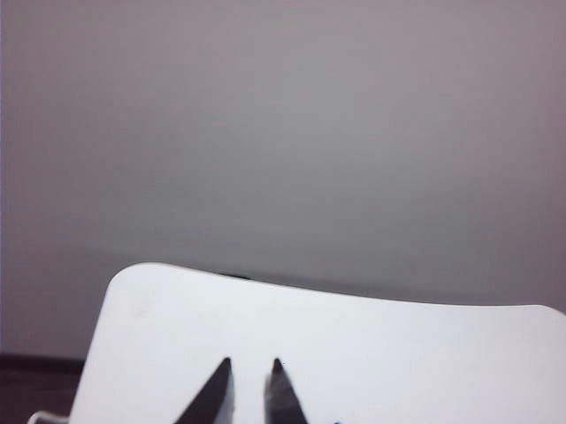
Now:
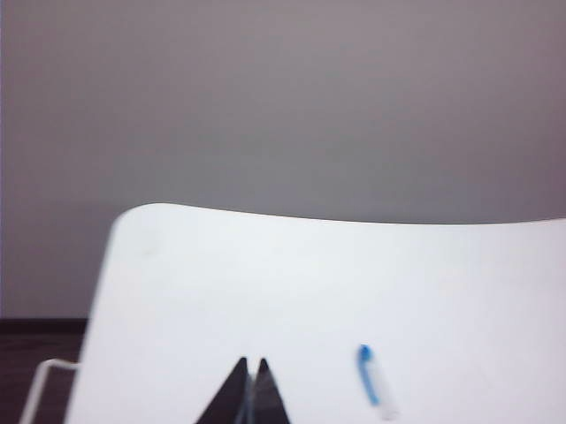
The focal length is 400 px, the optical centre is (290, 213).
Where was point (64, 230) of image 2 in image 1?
[52, 273]
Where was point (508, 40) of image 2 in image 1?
[487, 134]
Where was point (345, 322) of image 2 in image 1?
[317, 401]
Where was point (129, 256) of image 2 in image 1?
[120, 319]
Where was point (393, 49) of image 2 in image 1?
[382, 134]
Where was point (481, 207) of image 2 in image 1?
[459, 281]
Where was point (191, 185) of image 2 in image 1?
[183, 239]
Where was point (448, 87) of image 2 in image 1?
[431, 170]
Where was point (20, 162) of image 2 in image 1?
[21, 205]
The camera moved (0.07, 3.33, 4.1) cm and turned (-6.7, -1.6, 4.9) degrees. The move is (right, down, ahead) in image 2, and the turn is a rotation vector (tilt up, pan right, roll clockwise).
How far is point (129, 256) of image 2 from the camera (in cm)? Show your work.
Match in image 1: (120, 319)
Lens distortion: small
Without the rotation = (120, 319) rotated by (6.7, 1.6, -4.9) degrees = (144, 282)
Disparity in y = 282 - 256 = 26 px
Pixels from centre = 282 - 213 = 69 px
Depth = (focal length · move down - pixels from centre · move ahead) / disparity = (400 · 3.33 - 69 · 4.1) / 26 = (1332 - 282.9) / 26 = 1049.1 / 26 = 40.3 cm
